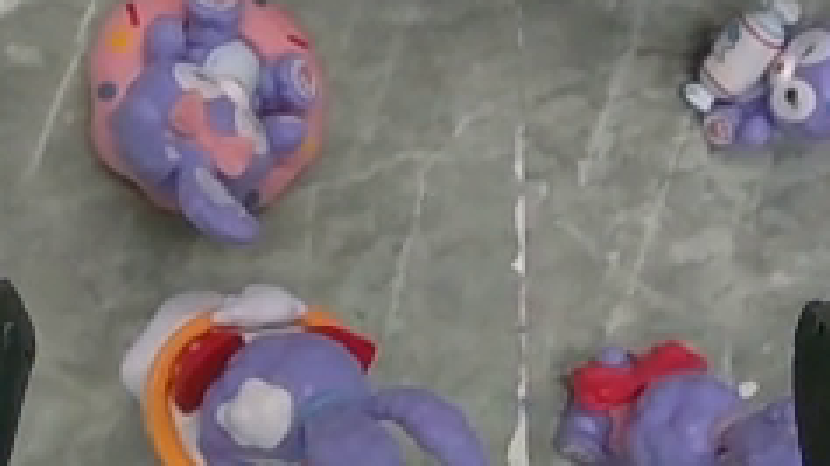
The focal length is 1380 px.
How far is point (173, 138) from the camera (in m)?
0.296
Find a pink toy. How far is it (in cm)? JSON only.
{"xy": [208, 106], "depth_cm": 30.8}
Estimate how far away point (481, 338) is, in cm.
39.3
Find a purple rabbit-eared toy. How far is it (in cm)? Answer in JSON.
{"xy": [653, 411], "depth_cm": 36.9}
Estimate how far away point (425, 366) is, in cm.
38.3
